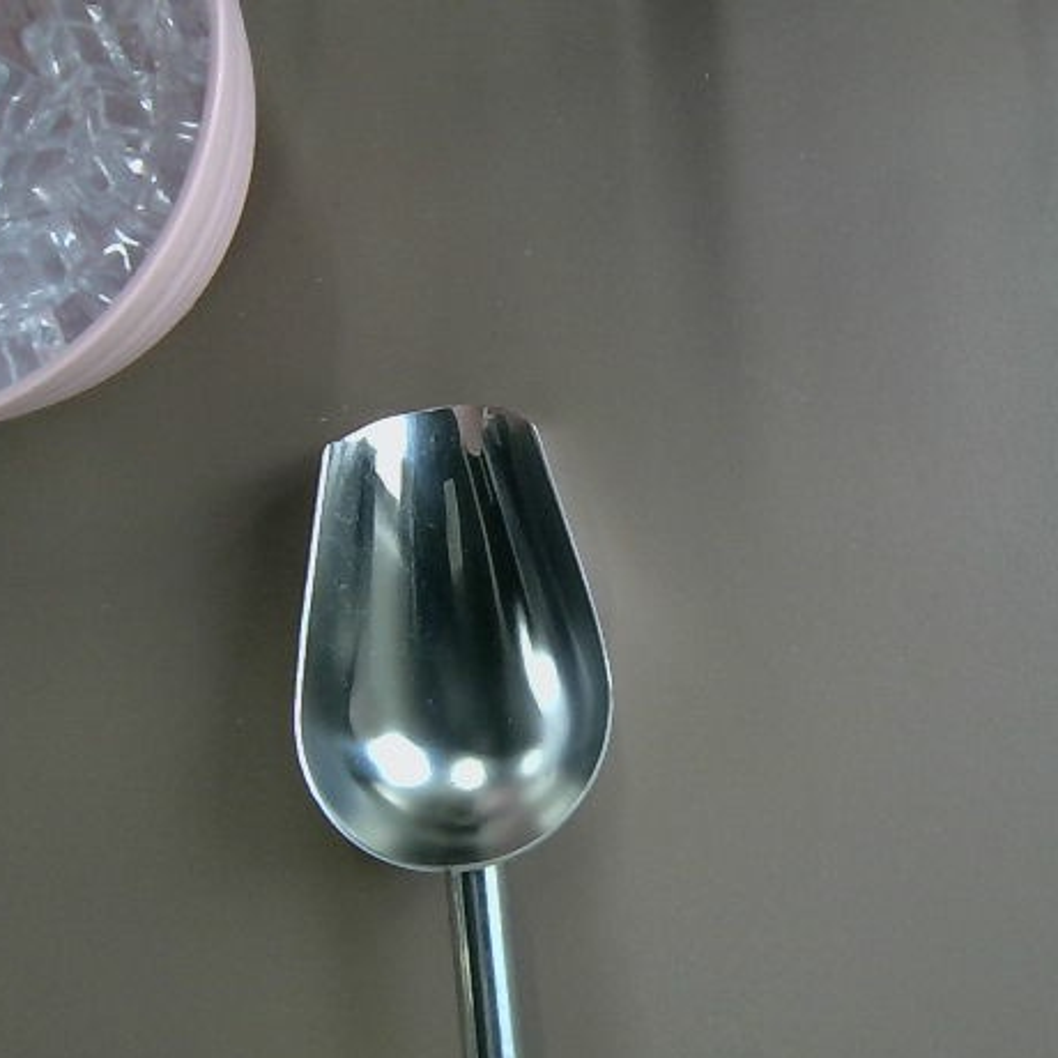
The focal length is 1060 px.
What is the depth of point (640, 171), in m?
0.36
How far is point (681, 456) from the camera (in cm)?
35.8
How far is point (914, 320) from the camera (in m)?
0.35
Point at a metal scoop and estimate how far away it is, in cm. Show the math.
Location: (454, 668)
Edge pixels: (300, 755), (601, 755)
Size in pixels = 601 - 300 = 301 px
True size ≈ 9.2 cm
Depth = focal length · true size / size in pixels = 1060 · 9.2 / 301 = 32.4 cm
